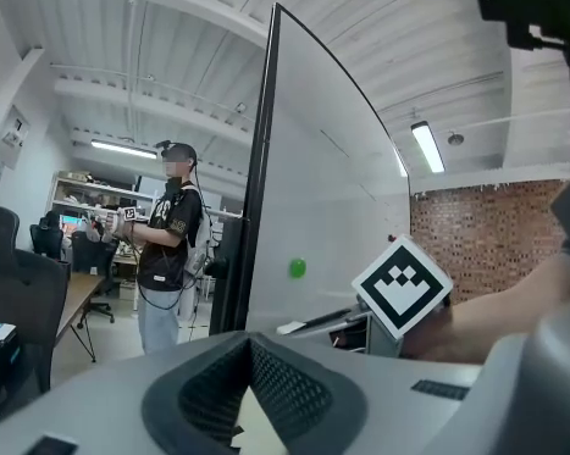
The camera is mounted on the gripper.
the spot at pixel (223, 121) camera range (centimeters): 263
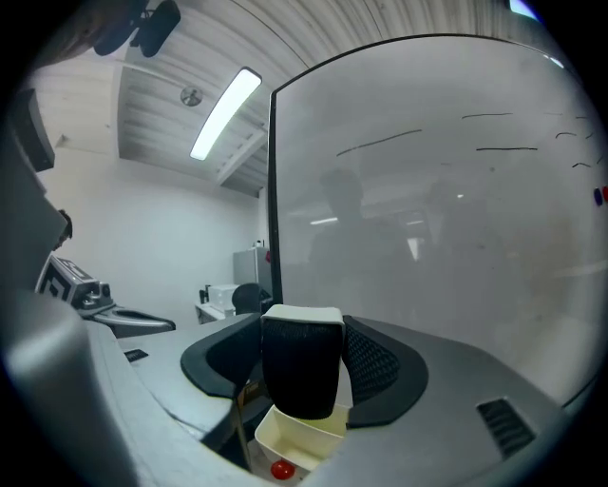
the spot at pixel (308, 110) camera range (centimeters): 25
